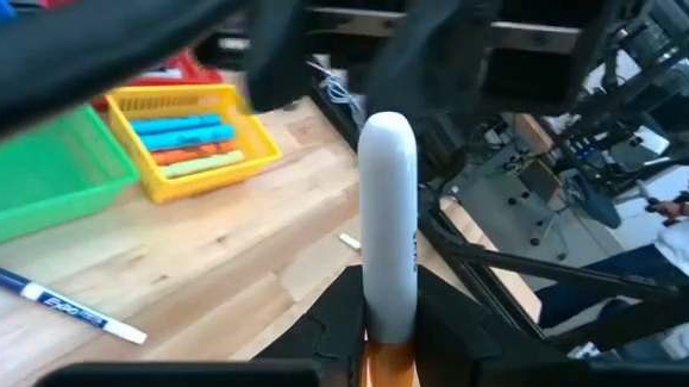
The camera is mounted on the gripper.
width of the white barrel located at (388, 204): 11 mm
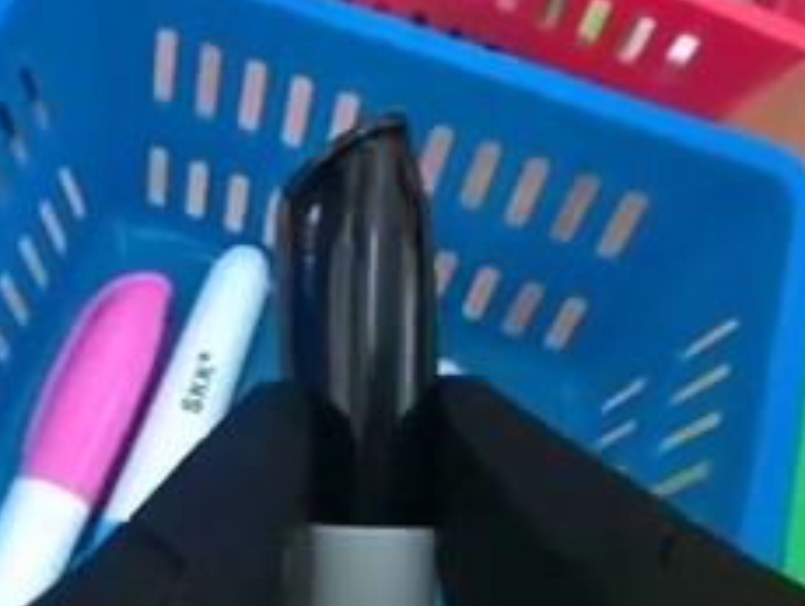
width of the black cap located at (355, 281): 13 mm
